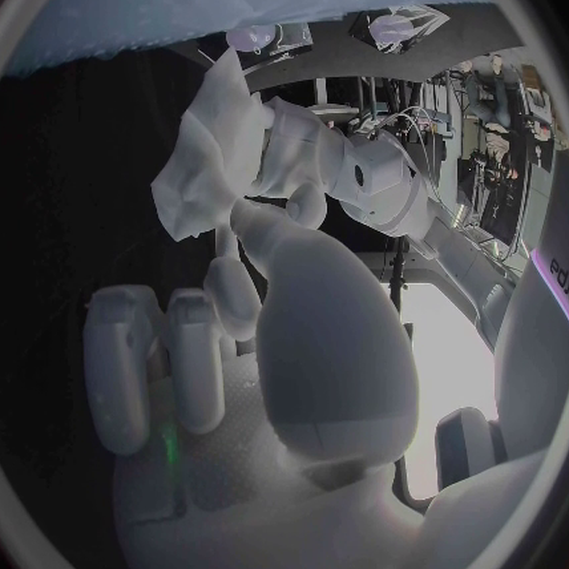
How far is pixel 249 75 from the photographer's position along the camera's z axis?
1.148ft

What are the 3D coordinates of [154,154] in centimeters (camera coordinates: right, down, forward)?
(-44.3, -35.8, 44.4)

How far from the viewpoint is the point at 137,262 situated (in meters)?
0.428

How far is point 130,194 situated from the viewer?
0.380 m

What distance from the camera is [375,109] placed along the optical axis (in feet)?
2.856

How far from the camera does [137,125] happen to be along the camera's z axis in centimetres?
35.0

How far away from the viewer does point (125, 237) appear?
0.378m

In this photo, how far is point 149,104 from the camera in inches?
14.60

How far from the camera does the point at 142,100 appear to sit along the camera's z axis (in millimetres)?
341

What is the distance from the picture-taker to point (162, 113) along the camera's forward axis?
0.438 m
